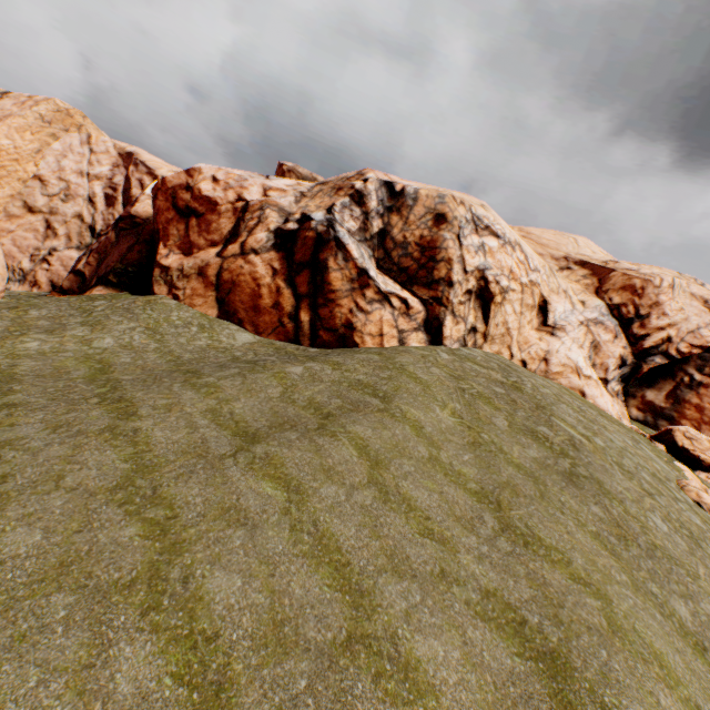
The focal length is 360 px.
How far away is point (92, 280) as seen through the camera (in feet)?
109

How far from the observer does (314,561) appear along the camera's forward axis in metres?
8.10

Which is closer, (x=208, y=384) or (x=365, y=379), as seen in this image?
(x=208, y=384)

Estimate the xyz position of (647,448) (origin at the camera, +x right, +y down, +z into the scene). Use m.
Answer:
(18.59, 5.96, 22.58)

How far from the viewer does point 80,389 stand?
46.1ft

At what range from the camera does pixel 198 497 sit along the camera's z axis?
358 inches

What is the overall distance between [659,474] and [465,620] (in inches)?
690

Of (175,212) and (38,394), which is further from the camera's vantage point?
(175,212)

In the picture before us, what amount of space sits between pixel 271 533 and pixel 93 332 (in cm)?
1863

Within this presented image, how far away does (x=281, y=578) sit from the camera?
7.51m

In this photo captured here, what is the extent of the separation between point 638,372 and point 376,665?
39.0 meters

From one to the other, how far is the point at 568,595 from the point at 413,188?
2509 cm

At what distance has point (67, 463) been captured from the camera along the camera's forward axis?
9500 millimetres

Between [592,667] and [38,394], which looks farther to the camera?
[38,394]

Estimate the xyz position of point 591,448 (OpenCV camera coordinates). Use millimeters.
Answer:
(11446, 4530, 17156)

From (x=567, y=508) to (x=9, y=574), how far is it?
51.0ft

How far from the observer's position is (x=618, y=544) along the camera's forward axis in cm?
1221

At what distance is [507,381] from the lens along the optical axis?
2138cm

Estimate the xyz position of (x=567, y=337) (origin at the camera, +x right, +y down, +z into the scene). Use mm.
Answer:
(19066, -1543, 31859)

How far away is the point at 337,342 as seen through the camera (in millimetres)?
23938

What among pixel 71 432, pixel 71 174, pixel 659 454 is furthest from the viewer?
pixel 71 174

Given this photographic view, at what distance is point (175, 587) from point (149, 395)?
8.69m

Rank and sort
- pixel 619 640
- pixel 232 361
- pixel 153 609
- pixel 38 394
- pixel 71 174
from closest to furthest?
pixel 153 609 → pixel 619 640 → pixel 38 394 → pixel 232 361 → pixel 71 174
